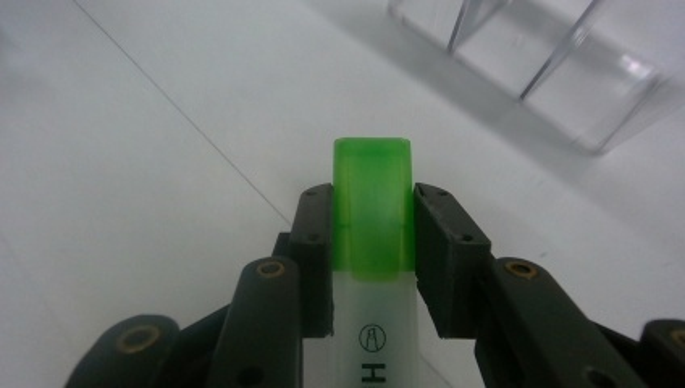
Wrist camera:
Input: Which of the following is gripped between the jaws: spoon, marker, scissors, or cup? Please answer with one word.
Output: Marker
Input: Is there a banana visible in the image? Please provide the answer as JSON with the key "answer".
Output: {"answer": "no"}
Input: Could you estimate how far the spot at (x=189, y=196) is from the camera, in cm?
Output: approximately 15.3 cm
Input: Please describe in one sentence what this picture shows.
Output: A black two-fingered gripper is holding a pen-like object with a translucent green cap and a pale body above a white surface, with a clear plastic container divided into compartments nearby.
